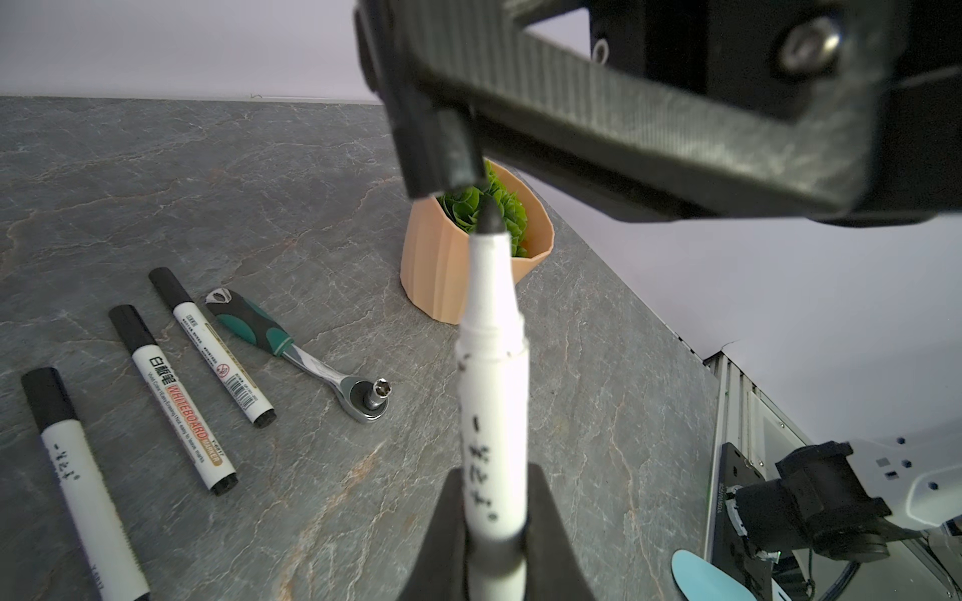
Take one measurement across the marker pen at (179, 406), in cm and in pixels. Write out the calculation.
Physical size ≈ 13.8 cm
Edge pixels: (120, 305), (227, 489)
Size in the image = sqrt((227 - 120)^2 + (489 - 305)^2) = 213 px
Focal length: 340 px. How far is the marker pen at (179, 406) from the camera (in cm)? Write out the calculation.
Distance from the camera = focal length * physical size / size in the image = 340 * 13.8 / 213 = 22.0 cm
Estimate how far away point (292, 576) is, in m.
0.201
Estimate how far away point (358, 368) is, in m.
0.290
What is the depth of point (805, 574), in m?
0.381
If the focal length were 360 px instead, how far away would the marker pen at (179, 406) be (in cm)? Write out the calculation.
Distance from the camera = focal length * physical size / size in the image = 360 * 13.8 / 213 = 23.3 cm
